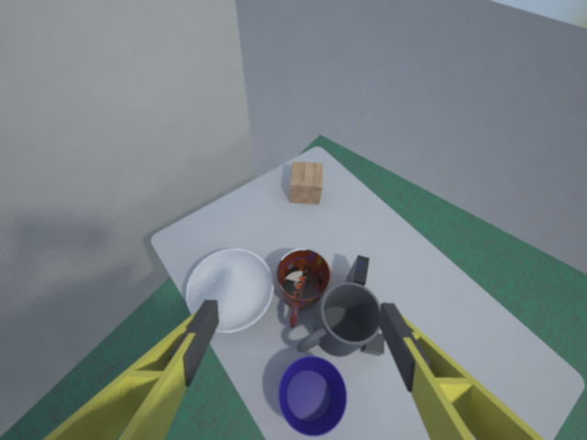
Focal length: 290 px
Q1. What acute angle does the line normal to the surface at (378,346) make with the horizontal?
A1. 89 degrees

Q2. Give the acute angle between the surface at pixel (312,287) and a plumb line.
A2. 90 degrees

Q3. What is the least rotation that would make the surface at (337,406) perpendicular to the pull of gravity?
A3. 81 degrees

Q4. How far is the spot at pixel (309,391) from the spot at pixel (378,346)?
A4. 113 mm

